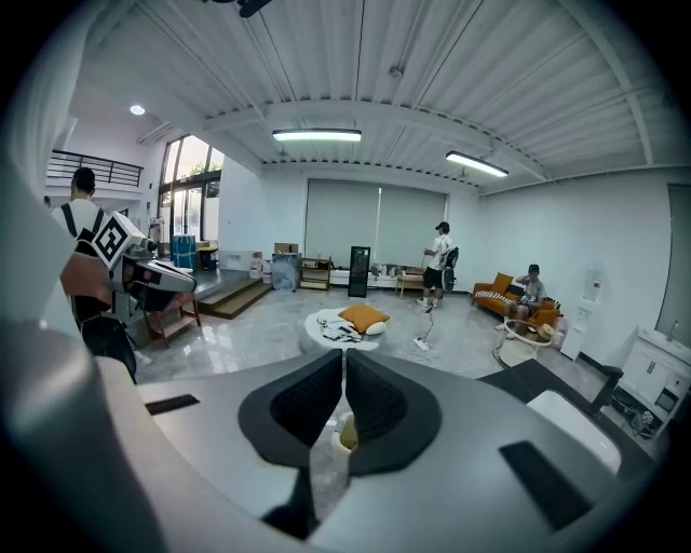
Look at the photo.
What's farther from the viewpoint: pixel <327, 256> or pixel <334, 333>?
pixel <327, 256>
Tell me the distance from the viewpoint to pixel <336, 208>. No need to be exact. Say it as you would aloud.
three hundred seventy centimetres
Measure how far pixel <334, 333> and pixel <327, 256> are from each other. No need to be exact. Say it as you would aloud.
two hundred fifty-seven centimetres
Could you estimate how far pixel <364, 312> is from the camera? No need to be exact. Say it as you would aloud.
one hundred eighty-five centimetres
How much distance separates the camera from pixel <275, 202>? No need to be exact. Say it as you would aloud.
three hundred fifty centimetres
